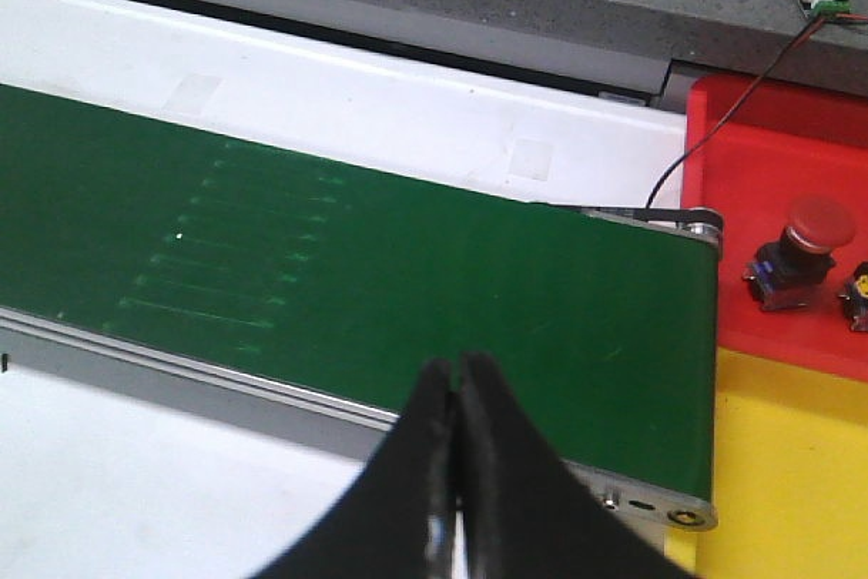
> Where's the red button at (821, 223) relative to the claw, left or right?
Right
> please estimate depth for the red button at (821, 223)
About 403mm
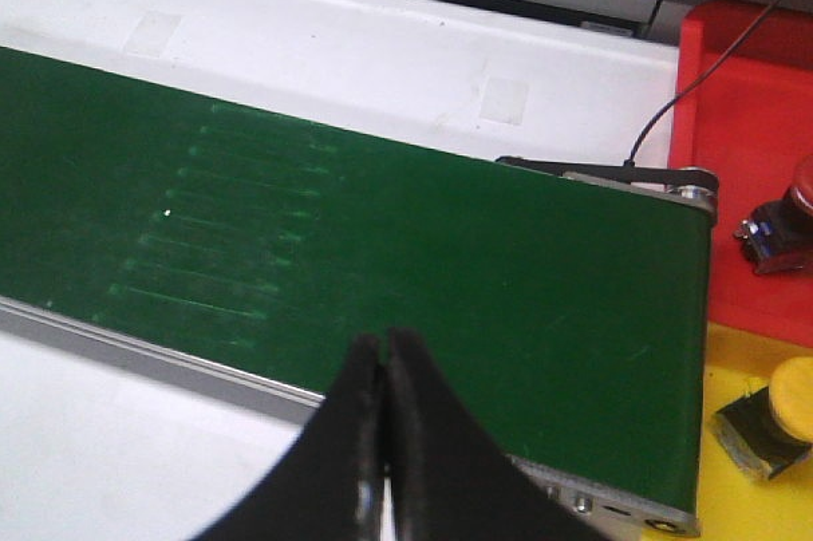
> Where's the red plastic tray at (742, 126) relative to the claw, left or right?
Right
> please estimate depth for the red plastic tray
About 446mm
